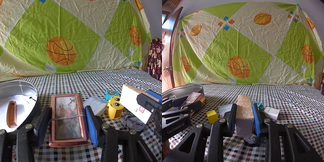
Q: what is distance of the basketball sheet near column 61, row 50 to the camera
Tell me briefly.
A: 18.0 inches.
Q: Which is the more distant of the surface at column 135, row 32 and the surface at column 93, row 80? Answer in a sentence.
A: The surface at column 135, row 32 is more distant.
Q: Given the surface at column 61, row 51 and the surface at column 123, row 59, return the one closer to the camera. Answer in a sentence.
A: The surface at column 61, row 51 is in front.
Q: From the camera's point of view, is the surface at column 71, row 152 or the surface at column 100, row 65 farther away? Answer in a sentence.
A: The surface at column 100, row 65 is the farther one.
